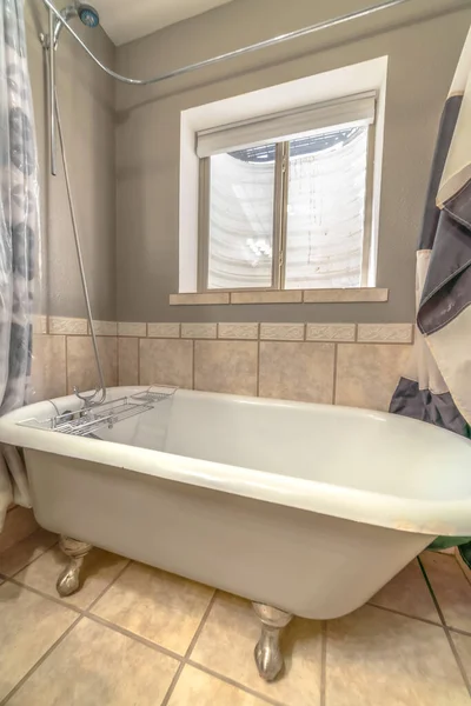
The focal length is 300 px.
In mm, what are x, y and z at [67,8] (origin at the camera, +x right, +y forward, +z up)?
(-607, 1073, 1245)

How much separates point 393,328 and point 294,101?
3.56 feet

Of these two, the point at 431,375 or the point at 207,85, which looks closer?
the point at 431,375

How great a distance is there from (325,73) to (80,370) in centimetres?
154

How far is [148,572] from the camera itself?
0.93 meters

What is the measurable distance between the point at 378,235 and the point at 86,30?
5.00 ft

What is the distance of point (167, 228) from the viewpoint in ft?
4.63

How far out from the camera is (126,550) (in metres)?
0.76

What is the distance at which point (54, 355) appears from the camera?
3.85 ft

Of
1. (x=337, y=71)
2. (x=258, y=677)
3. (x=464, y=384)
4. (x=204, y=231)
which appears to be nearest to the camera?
(x=258, y=677)

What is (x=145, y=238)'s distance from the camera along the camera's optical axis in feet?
4.74

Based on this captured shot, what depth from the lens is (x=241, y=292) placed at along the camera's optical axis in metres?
1.28

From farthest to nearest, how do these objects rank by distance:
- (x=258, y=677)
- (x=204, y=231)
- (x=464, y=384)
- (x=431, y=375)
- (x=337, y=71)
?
(x=204, y=231), (x=337, y=71), (x=431, y=375), (x=464, y=384), (x=258, y=677)

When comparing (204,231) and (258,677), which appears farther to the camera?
(204,231)

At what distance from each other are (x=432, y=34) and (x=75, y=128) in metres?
1.37

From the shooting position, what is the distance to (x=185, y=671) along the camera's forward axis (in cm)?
65

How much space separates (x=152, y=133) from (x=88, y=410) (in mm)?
1291

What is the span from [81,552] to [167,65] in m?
1.95

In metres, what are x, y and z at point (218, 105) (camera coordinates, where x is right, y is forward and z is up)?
(-0.08, 1.31, 1.10)

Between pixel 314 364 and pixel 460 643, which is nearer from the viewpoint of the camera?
pixel 460 643

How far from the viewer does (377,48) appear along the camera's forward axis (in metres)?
1.07

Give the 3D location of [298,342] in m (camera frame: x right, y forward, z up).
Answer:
(0.26, 1.22, 0.04)

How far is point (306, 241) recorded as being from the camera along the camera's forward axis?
1.49 metres
